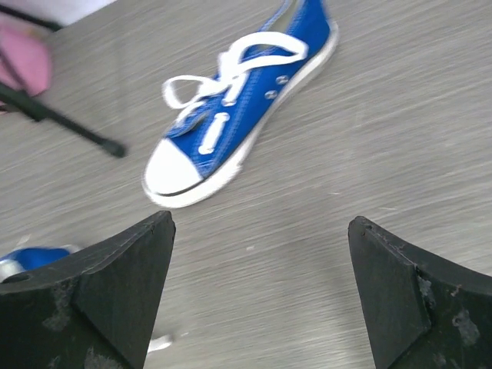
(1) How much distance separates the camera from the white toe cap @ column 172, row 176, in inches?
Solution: 12.6
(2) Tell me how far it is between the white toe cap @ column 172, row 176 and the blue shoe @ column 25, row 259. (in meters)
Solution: 0.170
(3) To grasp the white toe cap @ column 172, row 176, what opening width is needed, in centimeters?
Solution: 5.0
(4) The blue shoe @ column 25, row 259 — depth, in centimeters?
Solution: 32.7
